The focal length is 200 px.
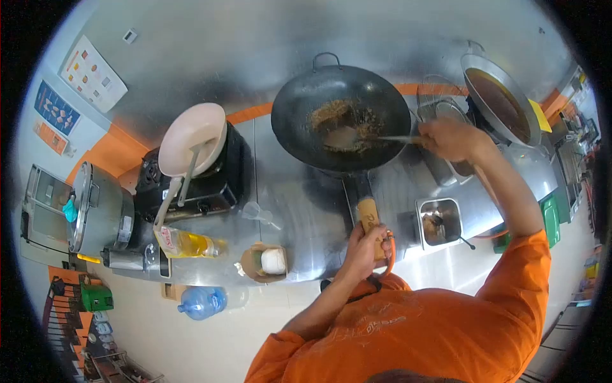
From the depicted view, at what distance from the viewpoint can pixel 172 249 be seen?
1.516 ft

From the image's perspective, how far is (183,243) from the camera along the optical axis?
0.518 metres

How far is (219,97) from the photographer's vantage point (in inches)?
30.26

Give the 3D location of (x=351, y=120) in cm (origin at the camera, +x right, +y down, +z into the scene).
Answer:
(13.6, -24.0, 60.2)

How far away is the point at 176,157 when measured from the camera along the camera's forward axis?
55.8 centimetres

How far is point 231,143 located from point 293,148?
1.028 ft

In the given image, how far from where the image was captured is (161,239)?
43.8 centimetres

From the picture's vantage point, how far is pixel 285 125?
52.6cm

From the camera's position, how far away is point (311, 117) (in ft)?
1.979

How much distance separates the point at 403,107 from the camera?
495 mm

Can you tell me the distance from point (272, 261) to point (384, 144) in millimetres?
488

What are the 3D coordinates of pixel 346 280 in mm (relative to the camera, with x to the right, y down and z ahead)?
(64, 153, 318)

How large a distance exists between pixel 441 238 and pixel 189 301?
159.2 cm

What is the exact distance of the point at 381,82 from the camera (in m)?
0.530

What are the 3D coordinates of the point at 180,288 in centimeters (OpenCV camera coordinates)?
(-106.3, 77.4, 119.8)

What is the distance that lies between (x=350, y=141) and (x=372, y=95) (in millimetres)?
193
